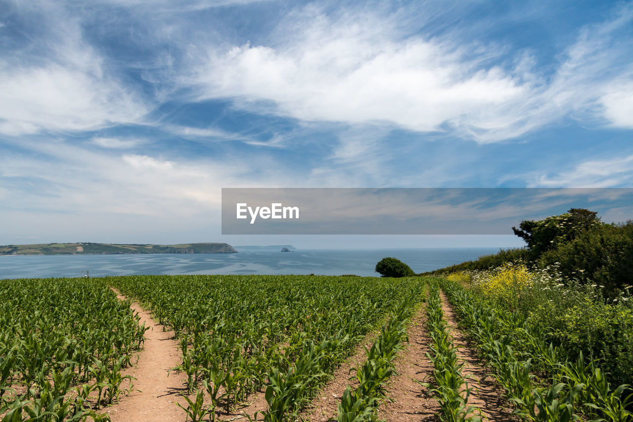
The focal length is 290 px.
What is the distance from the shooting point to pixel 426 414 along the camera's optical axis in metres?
5.10

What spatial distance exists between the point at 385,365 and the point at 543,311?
615 centimetres

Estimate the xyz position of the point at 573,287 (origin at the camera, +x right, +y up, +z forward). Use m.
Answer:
(9.19, -2.72, 10.28)

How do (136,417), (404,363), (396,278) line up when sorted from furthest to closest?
(396,278), (404,363), (136,417)

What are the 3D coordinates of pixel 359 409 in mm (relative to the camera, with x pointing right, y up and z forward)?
(661, -3065, 4449)

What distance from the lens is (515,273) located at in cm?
1653

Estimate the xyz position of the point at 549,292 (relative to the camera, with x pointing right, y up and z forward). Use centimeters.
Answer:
(900, -315, 1111)

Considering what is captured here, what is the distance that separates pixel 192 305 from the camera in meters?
12.1

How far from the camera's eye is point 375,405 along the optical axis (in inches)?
207

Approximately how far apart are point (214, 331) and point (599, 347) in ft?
29.8

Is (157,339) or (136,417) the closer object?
(136,417)

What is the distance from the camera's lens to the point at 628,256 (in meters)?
11.4

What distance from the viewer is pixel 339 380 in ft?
21.0

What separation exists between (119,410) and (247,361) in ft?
7.73

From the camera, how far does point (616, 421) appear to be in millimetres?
4160

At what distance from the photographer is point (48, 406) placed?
13.7 ft

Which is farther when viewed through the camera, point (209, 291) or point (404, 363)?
point (209, 291)

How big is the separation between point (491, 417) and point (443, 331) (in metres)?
2.68

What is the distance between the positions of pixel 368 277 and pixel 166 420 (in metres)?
30.9

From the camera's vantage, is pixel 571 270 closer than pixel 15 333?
No

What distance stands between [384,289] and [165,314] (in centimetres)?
1266

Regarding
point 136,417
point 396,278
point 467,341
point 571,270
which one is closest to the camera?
point 136,417

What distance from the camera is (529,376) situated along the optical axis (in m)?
4.96
